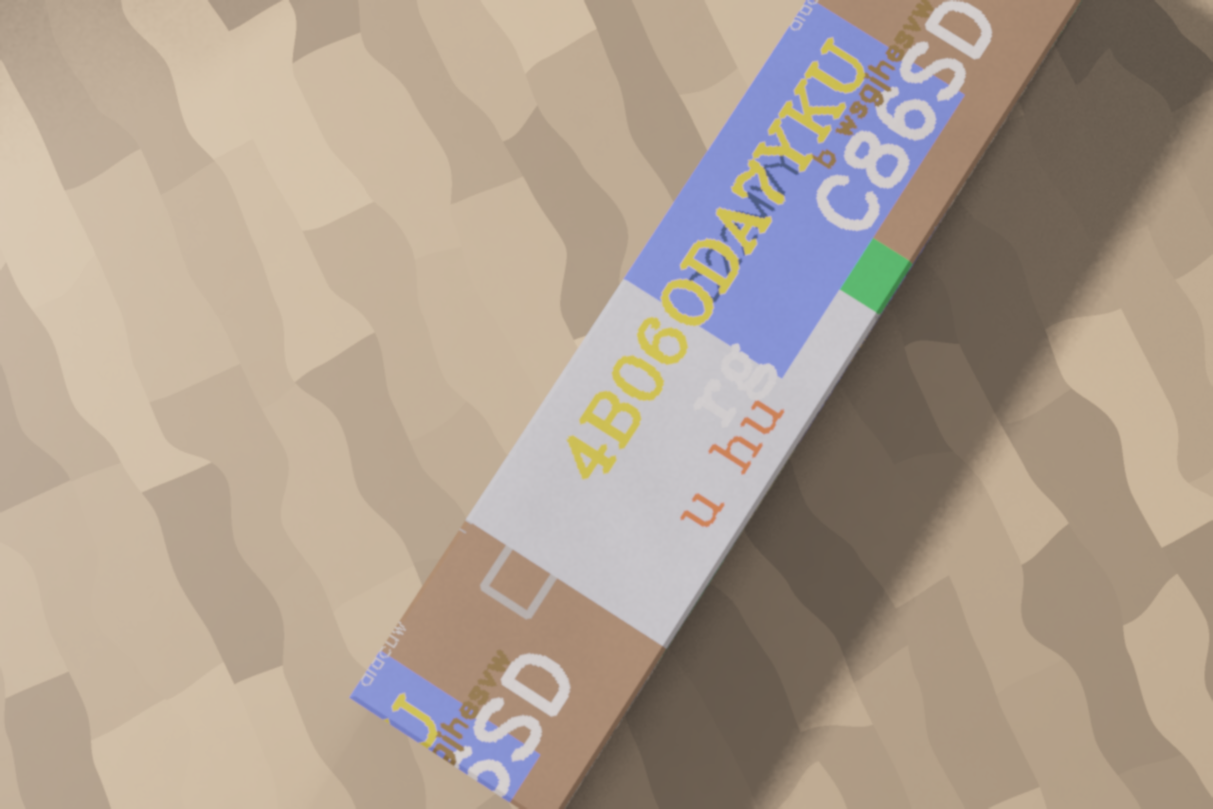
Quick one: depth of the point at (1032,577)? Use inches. The point at (1032,577) sits about 20.0 inches away.
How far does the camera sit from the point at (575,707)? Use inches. Roughly 17.9 inches from the viewpoint.
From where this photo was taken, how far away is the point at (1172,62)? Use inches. 20.5 inches, roughly.
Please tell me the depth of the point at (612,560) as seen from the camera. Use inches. Looks like 18.1 inches.
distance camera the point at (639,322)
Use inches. Roughly 18.3 inches from the viewpoint.
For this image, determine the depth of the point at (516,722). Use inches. Roughly 17.9 inches from the viewpoint.
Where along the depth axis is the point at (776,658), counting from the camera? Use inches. It's about 19.9 inches away.
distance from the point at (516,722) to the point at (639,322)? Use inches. Close to 2.8 inches.
